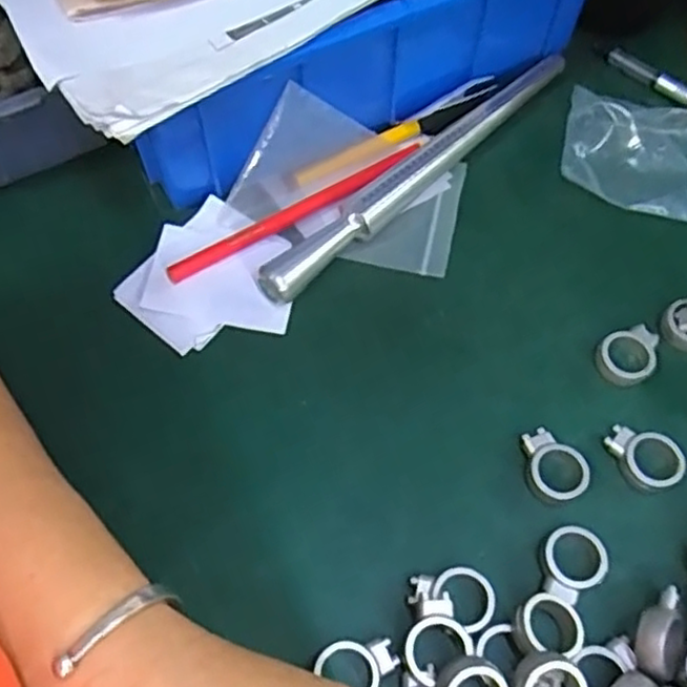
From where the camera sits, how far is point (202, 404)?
340mm

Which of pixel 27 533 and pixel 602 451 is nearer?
pixel 27 533

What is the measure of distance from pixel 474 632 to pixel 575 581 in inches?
1.88

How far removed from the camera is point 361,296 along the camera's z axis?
1.195 feet

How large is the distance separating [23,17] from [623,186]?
31.8cm

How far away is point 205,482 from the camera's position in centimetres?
32.1

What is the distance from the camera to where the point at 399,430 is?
1.091ft

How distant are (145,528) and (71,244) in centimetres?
16.5

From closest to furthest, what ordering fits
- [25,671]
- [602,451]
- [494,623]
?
[25,671] < [494,623] < [602,451]

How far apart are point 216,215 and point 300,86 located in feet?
0.259

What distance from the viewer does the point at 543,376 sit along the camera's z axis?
1.126 ft

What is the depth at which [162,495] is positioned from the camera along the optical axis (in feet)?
1.046

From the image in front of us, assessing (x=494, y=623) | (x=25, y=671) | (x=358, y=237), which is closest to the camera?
(x=25, y=671)

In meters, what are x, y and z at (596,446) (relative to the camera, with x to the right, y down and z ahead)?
(0.115, 0.047, 0.324)

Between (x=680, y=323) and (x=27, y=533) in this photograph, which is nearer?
(x=27, y=533)

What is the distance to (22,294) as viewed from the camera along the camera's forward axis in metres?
0.372

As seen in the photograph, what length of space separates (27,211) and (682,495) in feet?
1.202

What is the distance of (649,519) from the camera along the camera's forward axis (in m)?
0.311

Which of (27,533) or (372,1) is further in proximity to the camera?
(372,1)

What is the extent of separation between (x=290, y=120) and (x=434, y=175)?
0.276 ft

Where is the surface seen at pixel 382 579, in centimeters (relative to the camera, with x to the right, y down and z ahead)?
(1.6, 9.8, 29.6)

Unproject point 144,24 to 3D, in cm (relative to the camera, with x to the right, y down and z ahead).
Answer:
(-9.3, -15.0, 33.4)

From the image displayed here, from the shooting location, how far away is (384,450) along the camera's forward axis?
329 mm
